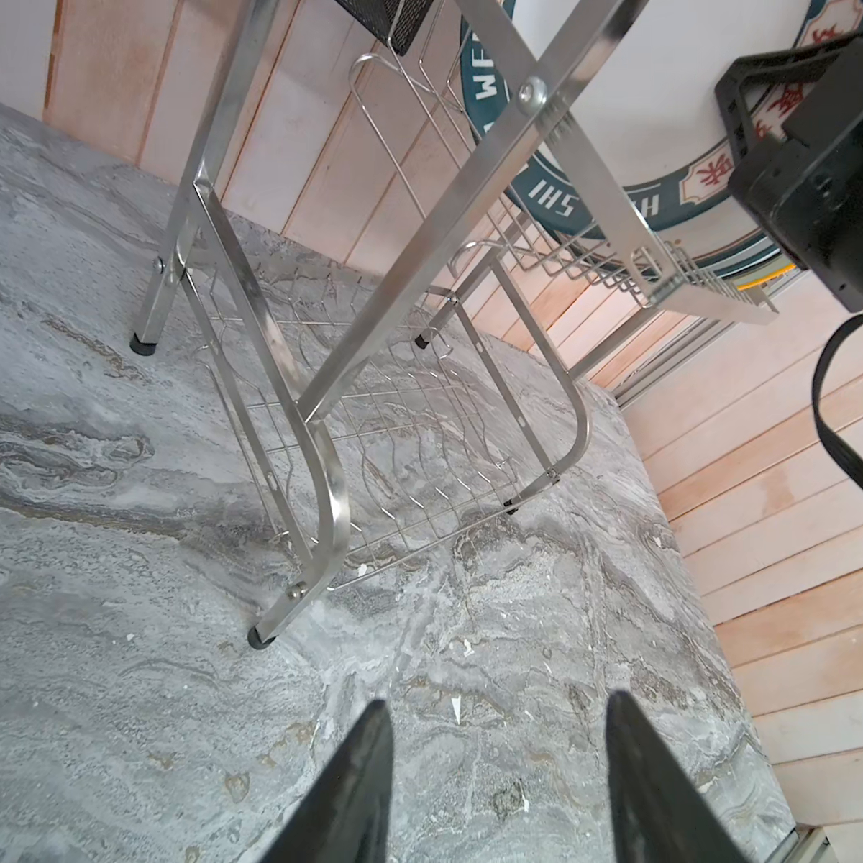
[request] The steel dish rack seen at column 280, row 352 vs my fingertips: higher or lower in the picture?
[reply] higher
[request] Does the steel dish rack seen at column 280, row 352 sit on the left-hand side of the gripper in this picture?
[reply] yep
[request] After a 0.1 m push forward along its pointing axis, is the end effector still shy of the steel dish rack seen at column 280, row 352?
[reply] yep
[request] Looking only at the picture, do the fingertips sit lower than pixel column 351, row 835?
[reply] nope
